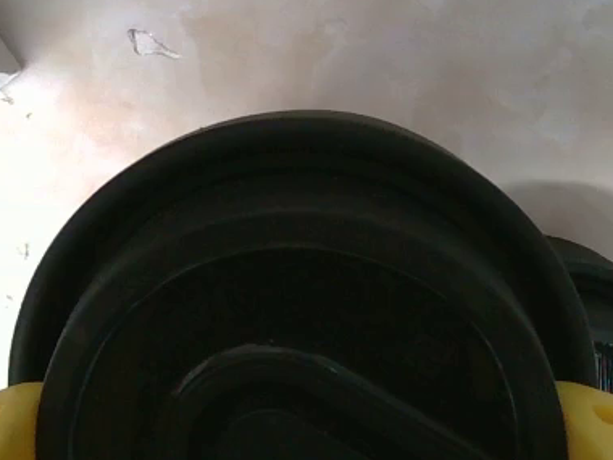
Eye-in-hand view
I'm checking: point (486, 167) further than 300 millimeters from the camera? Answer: no
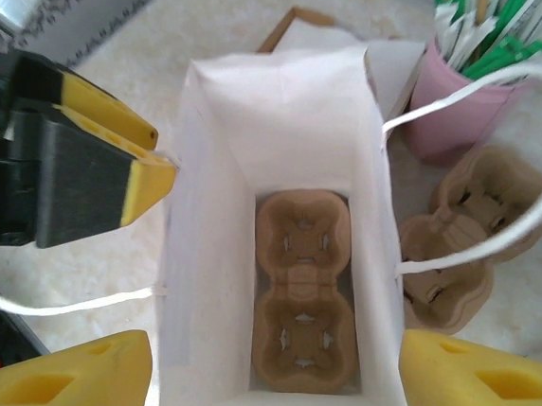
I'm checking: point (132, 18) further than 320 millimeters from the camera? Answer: yes
